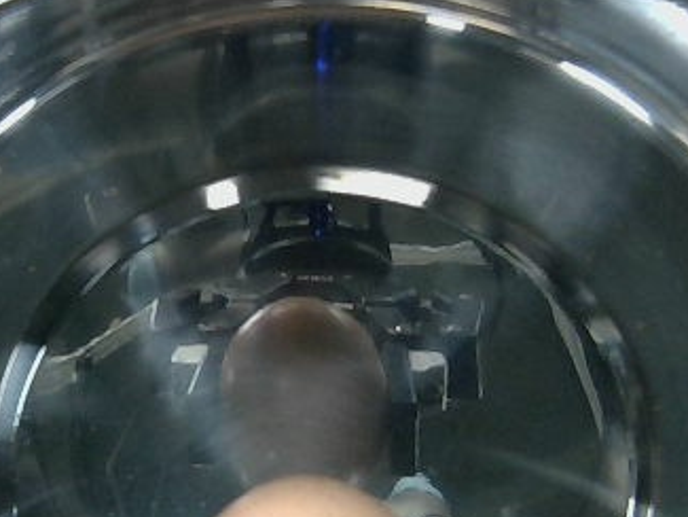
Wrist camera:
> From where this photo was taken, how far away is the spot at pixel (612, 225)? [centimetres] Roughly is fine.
18 centimeters
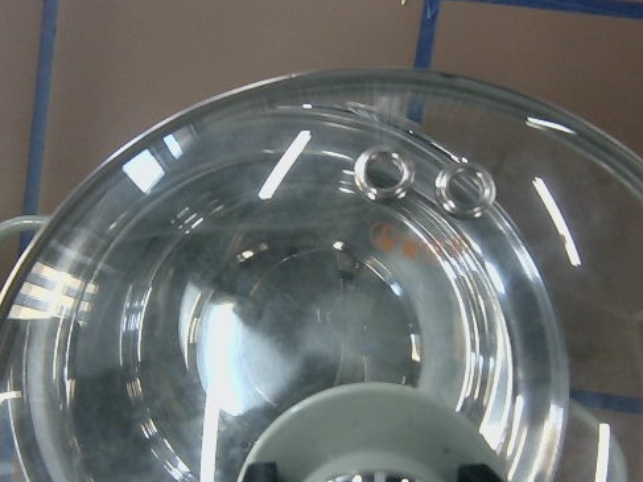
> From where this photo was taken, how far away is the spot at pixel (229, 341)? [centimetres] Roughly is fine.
24 centimeters
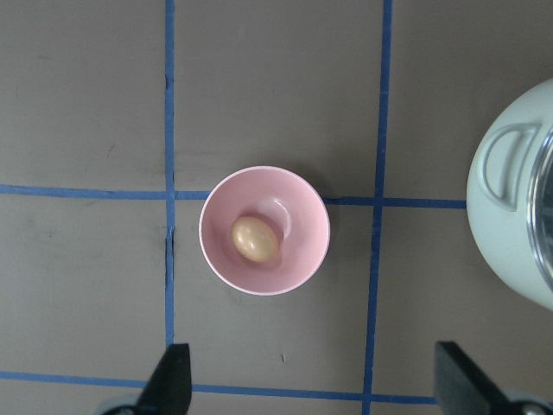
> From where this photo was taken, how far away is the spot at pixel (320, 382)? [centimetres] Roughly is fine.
48 centimeters
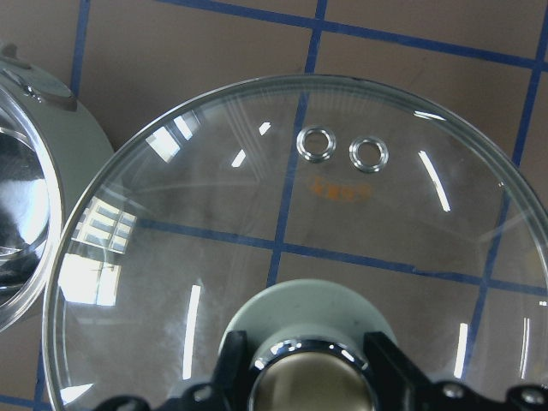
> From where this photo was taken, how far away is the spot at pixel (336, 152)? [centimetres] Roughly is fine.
21 centimeters
